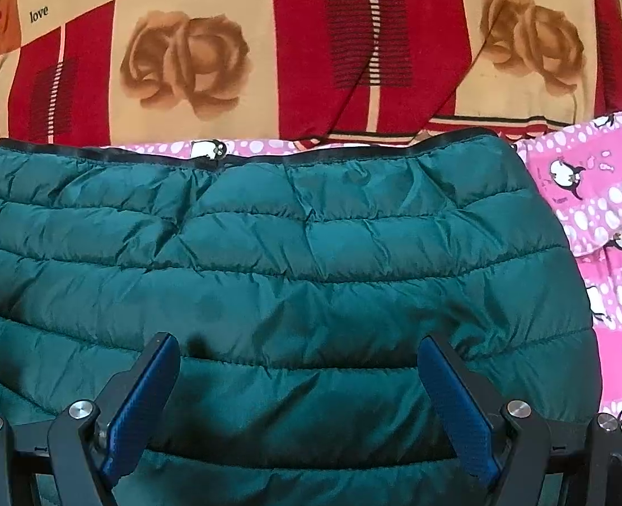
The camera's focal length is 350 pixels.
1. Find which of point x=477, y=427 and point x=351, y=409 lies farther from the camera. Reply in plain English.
Probably point x=351, y=409.
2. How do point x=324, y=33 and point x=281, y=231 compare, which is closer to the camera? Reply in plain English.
Point x=281, y=231 is closer to the camera.
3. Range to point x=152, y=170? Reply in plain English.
The camera is 207mm from point x=152, y=170.
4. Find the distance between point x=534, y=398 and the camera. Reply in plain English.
Looks like 118mm.
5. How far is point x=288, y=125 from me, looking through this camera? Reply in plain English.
Looks like 417mm.
